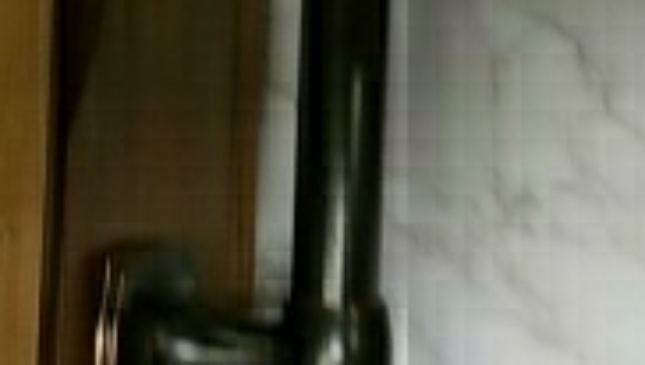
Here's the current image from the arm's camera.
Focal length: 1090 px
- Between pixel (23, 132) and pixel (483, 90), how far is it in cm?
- 14.8 cm
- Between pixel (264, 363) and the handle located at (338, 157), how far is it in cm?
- 5.1 cm
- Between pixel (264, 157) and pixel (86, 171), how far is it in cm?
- 10.8 cm
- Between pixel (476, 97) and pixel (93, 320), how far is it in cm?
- 13.6 cm
